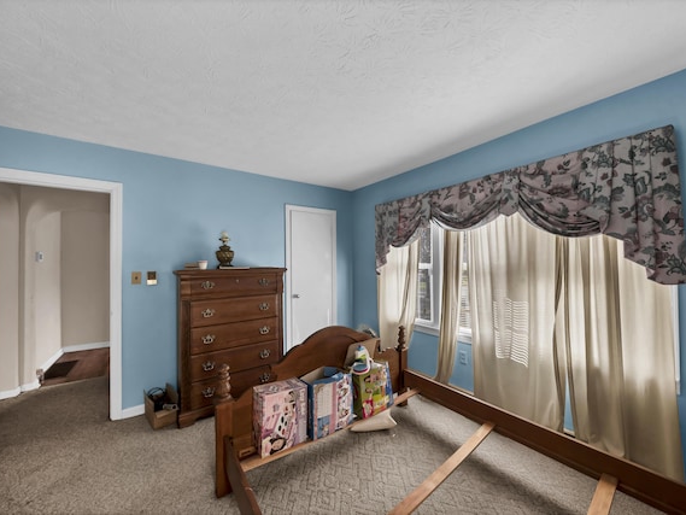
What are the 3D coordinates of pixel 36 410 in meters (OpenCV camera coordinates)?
(-2.79, 1.40, 2.85)

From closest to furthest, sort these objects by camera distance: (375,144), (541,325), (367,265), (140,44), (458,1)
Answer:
(458,1), (140,44), (541,325), (375,144), (367,265)

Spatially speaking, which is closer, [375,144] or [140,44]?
[140,44]

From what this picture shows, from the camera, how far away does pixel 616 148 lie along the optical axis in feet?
5.79

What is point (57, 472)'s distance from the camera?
204cm

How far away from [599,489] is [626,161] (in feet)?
5.91

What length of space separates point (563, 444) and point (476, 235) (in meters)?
1.66

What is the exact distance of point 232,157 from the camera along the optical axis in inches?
119

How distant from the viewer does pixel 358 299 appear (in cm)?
420

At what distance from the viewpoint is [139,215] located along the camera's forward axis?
9.42 feet

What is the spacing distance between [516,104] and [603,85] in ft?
1.54

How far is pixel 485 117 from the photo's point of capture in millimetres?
2172

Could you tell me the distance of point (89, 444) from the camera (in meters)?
2.34

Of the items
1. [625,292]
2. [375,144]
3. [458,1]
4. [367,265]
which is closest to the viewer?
[458,1]

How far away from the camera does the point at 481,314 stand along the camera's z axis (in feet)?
8.70

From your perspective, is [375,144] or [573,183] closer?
[573,183]

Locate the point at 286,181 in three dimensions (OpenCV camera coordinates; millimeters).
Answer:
(-701, -956, 3768)

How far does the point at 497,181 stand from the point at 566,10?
51.1 inches

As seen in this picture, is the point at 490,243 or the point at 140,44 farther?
the point at 490,243

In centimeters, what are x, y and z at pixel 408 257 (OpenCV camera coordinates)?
(77, 0, 343)

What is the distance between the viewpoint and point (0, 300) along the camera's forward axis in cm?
318

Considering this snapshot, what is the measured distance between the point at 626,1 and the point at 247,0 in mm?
1576

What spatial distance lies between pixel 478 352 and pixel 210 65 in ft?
9.55
